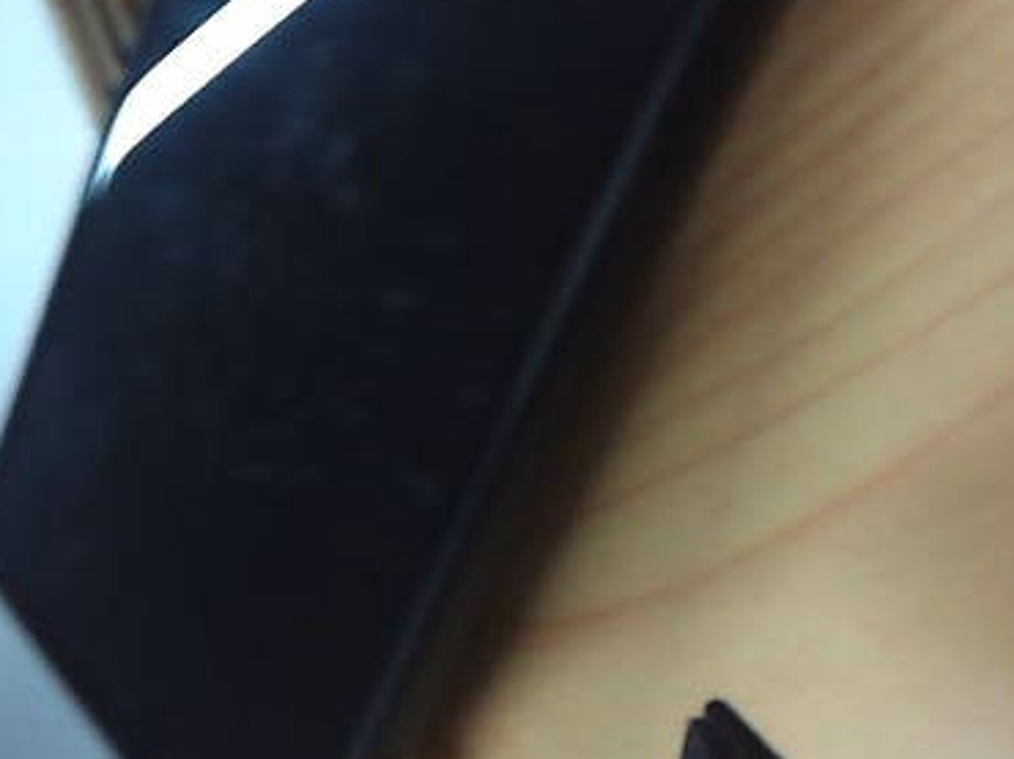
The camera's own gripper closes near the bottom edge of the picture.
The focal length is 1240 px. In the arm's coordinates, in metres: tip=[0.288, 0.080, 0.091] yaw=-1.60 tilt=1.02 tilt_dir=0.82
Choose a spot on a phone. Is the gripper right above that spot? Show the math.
Phone: pixel (420, 215)
Spot straight below the gripper: (708, 635)
Offset right in the picture ≈ -0.019 m
Offset up in the picture ≈ 0.044 m
Picture right, in the arm's axes = (cos(yaw), sin(yaw)) = (cos(-1.60), sin(-1.60)) = (-0.029, -1.000)
Picture up, in the arm's axes = (-sin(yaw), cos(yaw)) = (1.000, -0.029)
Move = offset right × picture right + offset up × picture up = -0.019 × (-0.029, -1.000) + 0.044 × (1.000, -0.029) = (0.045, 0.018) m
Target = tip + move = (0.288, 0.080) + (0.045, 0.018) = (0.333, 0.098) m
Distance to move = √(0.045² + 0.018²) = 0.048 m
Lined up (within 0.02 m)? 0.048 ≥ 0.02, so no
